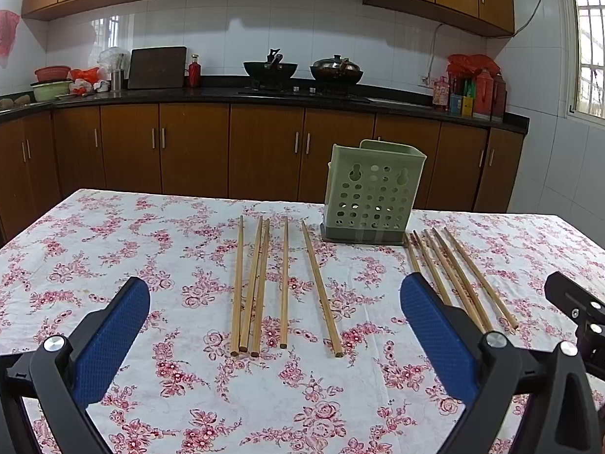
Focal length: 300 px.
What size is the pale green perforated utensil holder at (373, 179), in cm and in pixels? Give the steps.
Physical span ≈ 15.2 cm
Edge pixels: (367, 242), (379, 141)
Span in pixels = √((379 − 367)² + (242 − 141)²) = 102 px
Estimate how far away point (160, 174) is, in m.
1.584
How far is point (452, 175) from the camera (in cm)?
161.2
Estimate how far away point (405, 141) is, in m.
1.543
